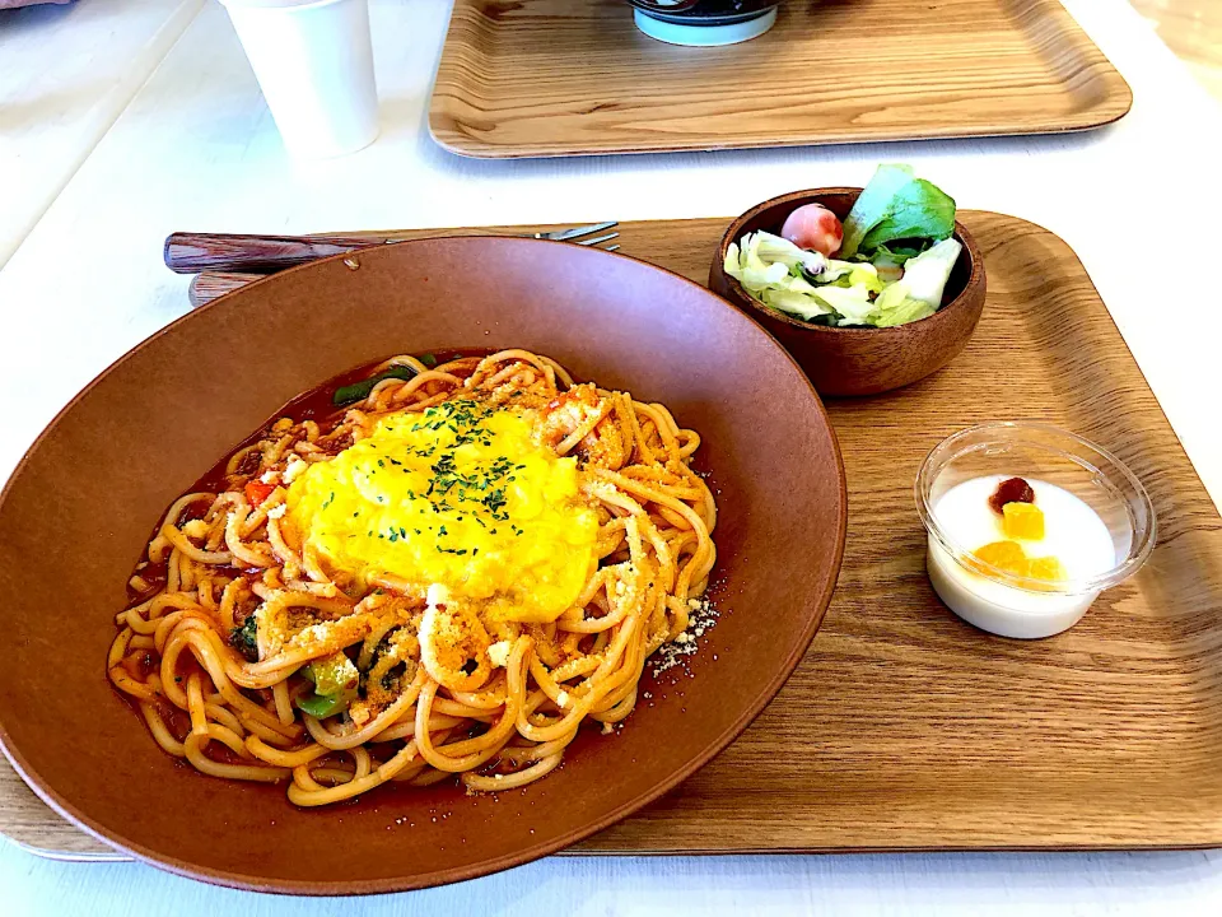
range to the scrambled egg topping: 39.7 cm
the green leafy garnish at (x=898, y=212) depth from viewpoint: 47.2 cm
sensor-to-fork distance: 50.9 cm
the wooden salad bowl depth estimate: 44.7 cm
point (x=317, y=173)/point (x=985, y=470) farther from lens: point (x=317, y=173)
camera proximity point (x=710, y=484) vs point (x=979, y=60): point (x=710, y=484)
sensor-to-clear plastic cup at (x=1030, y=462) distance: 43.3 cm
